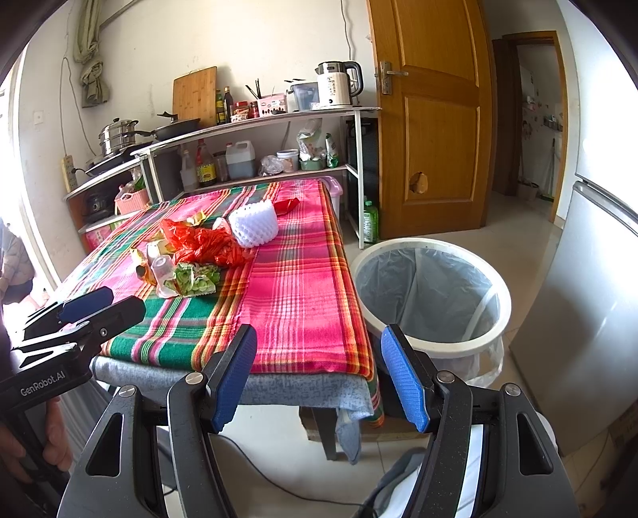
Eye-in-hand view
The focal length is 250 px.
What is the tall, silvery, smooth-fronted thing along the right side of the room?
It looks like a refrigerator.
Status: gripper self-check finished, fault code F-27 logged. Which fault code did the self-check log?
F-27
please estimate depth for the bin at (431, 295)
422 mm
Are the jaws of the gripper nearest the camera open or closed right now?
Open
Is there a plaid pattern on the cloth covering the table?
Yes, it is plaid
